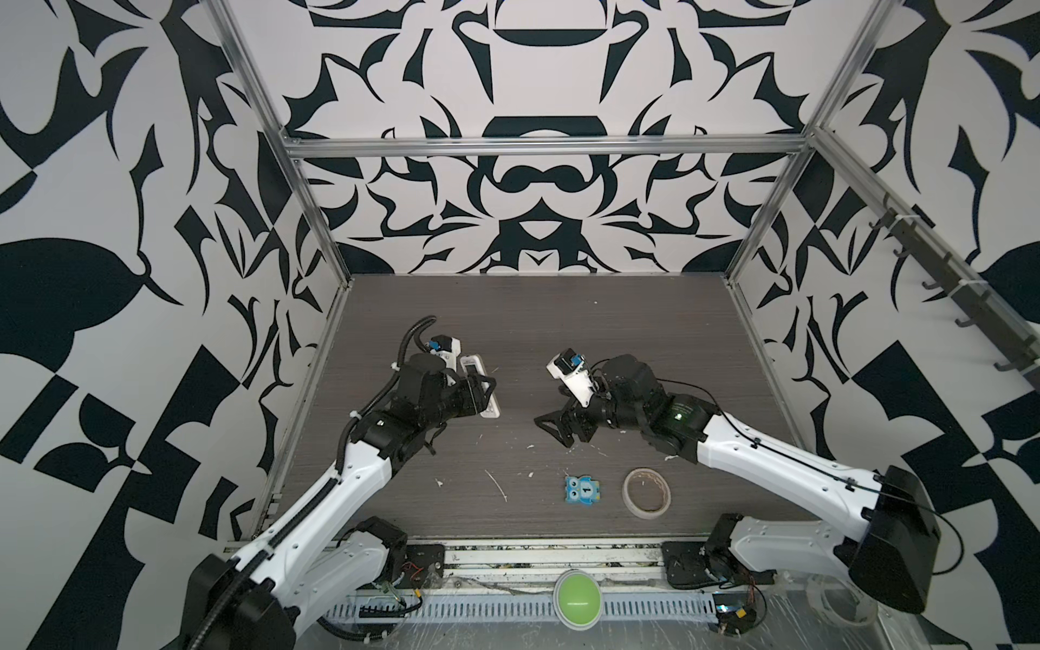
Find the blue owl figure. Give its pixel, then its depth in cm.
(585, 489), 82.9 cm
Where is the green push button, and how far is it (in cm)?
(582, 590), 71.5 cm
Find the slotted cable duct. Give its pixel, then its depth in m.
(693, 606), 0.719 m
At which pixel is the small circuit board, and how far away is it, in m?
(732, 608), 0.729 m
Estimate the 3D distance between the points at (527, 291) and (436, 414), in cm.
63.7
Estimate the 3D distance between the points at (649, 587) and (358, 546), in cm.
50.9
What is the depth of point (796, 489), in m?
0.47
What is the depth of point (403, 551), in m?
0.67
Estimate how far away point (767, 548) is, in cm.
58.2
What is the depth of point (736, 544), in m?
0.63
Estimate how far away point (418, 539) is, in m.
0.79
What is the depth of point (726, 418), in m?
0.54
